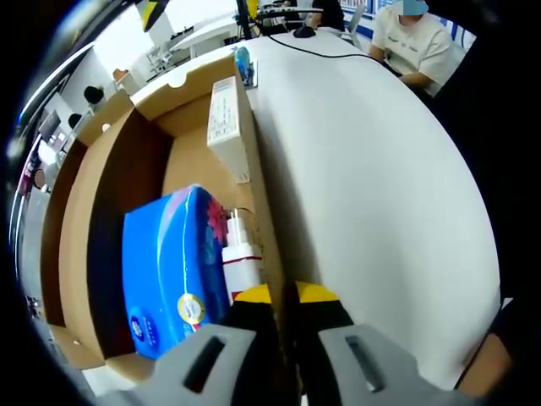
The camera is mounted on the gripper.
Tell me the distance between the camera and the blue soft tissue pack near [173, 271].

About 9.6cm.

Tell me the distance between the camera and the spot at pixel [388, 256].

About 13.6cm.

Tell me the distance between the camera and the white bottle near [241, 255].

About 12.4cm.

Tell me the distance between the camera and the long white carton near [227, 127].

About 12.7cm.

Tell me the distance between the camera and the spot at pixel [365, 279].

About 13.2cm.

